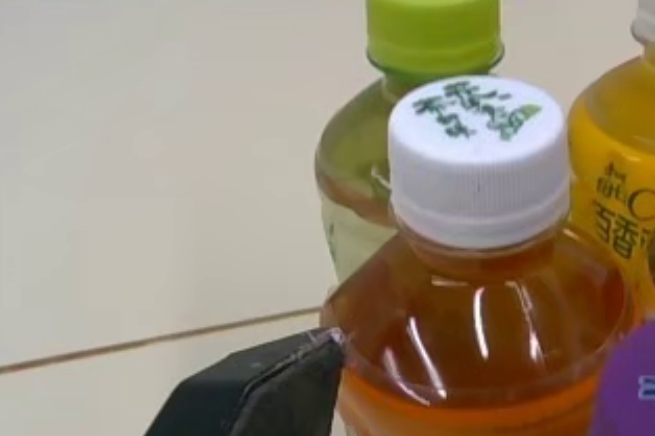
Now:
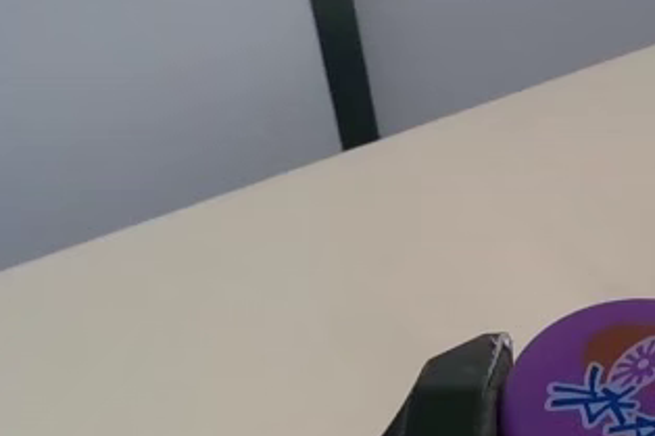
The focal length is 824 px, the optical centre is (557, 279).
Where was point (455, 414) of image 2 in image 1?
on the gripper
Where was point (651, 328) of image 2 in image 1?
on the gripper
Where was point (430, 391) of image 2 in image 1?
on the gripper
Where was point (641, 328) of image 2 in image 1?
on the gripper
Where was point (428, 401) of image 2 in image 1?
on the gripper
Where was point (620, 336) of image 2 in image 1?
on the gripper
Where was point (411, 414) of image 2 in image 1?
on the gripper
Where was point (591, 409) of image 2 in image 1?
on the gripper
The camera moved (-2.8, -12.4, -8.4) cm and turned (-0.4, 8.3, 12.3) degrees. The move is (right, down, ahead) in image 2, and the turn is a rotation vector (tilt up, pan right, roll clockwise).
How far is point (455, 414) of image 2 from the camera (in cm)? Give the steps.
In image 1: it moves with the camera, so can't triangulate
Estimated depth ~ 7.3 cm
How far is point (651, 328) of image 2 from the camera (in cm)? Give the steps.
In image 1: it moves with the camera, so can't triangulate
Estimated depth ~ 8.7 cm
